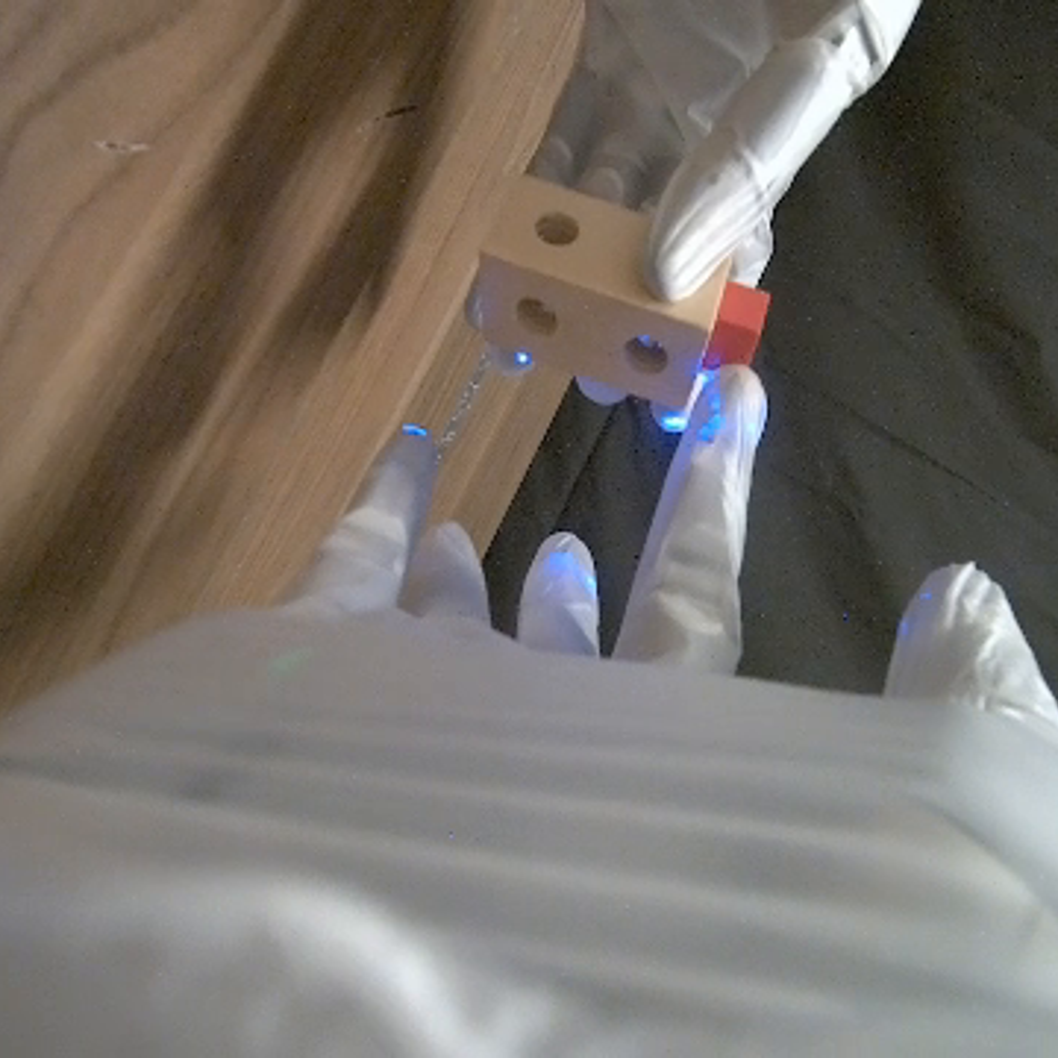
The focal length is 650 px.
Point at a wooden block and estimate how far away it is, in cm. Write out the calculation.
Position in the image: (568, 307)
Endpoints: (482, 251), (710, 329)
Size in the image = sqrt((710 - 482)**2 + (329 - 251)**2) = 241 px
Physical size ~ 6.2 cm
Distance from the camera = focal length * physical size / size in the image = 650 * 6.2 / 241 = 16.7 cm
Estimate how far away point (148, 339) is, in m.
0.181
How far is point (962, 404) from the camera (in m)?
0.716
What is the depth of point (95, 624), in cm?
20.9
